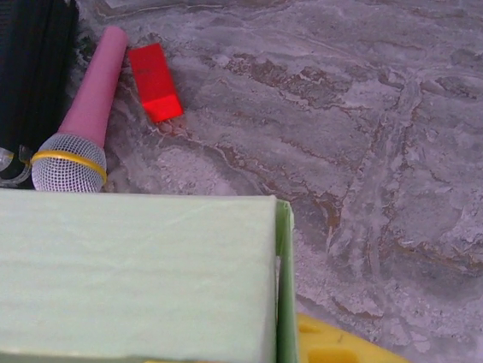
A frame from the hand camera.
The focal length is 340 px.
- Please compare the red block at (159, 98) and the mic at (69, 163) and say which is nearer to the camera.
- The mic
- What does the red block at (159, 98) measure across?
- 3.0 centimeters
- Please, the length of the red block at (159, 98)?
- 6.5 centimeters
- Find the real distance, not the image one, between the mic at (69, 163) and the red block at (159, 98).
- 8.8 centimeters
